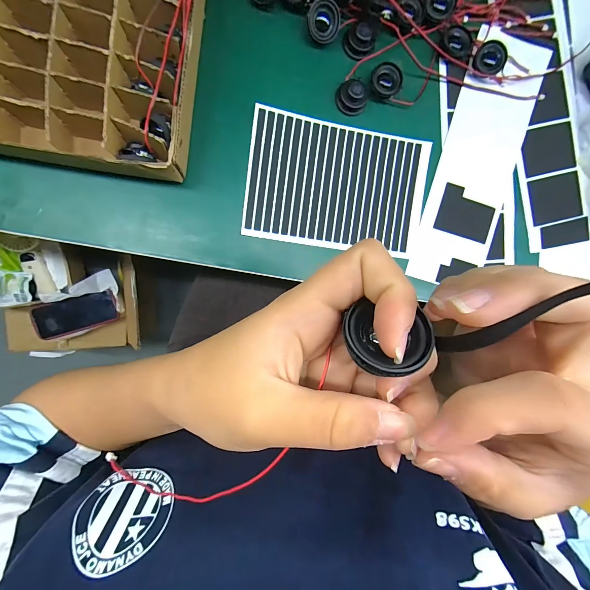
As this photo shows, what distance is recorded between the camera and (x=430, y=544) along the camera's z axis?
182 millimetres

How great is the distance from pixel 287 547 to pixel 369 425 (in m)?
0.12

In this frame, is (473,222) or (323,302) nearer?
(323,302)

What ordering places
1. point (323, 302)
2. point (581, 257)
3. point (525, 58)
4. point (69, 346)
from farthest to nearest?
point (69, 346), point (581, 257), point (525, 58), point (323, 302)

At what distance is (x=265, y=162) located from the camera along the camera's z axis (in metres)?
0.29

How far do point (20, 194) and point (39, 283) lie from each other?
1.750ft

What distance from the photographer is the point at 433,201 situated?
1.029 ft

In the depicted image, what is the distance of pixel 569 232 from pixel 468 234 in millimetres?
135

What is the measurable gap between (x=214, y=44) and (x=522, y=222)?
362 millimetres

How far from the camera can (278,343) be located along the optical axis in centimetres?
10.7

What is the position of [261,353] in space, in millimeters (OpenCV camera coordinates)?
(-12, 21, 107)

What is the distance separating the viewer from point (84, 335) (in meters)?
0.74

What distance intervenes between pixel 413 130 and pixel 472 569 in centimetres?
35.4

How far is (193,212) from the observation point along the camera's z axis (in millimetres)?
281

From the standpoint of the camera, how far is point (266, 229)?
0.956 feet

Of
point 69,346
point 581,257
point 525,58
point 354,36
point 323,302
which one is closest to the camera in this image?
point 323,302

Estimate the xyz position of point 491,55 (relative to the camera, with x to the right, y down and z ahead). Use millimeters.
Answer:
(195, -237, 294)

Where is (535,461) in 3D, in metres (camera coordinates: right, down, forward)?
(0.090, 0.062, 0.111)

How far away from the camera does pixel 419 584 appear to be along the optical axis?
6.54 inches

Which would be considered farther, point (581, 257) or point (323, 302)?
point (581, 257)

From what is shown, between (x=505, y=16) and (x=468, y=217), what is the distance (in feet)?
0.68

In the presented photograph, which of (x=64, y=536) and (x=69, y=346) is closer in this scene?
(x=64, y=536)

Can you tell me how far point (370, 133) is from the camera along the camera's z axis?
298 millimetres
